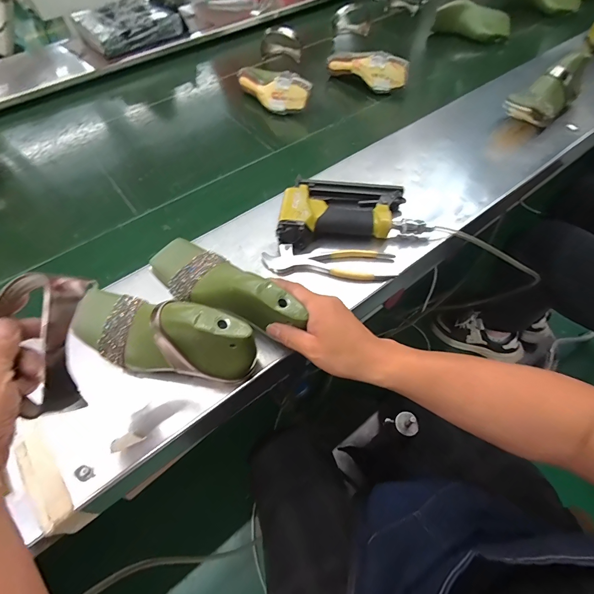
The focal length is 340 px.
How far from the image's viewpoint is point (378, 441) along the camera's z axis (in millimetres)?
707

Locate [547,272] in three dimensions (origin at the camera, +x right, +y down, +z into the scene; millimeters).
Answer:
(571, -57, 768)

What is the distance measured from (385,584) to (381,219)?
476mm

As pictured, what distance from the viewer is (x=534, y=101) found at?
0.664 meters

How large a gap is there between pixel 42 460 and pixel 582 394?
567 mm

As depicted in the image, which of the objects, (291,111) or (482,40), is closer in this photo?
(291,111)

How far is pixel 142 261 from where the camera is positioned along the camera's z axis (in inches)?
22.84

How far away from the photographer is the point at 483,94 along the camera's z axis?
749 mm

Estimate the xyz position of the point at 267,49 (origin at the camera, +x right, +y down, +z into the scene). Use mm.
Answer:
(-87, -733, 996)

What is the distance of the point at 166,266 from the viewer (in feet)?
1.446

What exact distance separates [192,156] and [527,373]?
0.702 m

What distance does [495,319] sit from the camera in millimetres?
1112

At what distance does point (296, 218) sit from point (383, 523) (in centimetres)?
46.0

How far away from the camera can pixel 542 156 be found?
640mm

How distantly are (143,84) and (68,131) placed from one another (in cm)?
42.4

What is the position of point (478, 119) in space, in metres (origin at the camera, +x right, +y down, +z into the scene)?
(0.410, -0.401, 0.761)

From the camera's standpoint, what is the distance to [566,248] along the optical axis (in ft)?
2.457

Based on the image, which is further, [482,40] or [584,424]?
[482,40]

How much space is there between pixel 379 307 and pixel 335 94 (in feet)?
2.069

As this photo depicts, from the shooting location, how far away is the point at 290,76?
73.6 cm

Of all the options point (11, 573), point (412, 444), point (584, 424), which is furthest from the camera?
point (412, 444)

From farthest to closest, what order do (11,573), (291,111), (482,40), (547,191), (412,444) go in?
(482,40), (547,191), (291,111), (412,444), (11,573)

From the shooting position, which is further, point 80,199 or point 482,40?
point 482,40
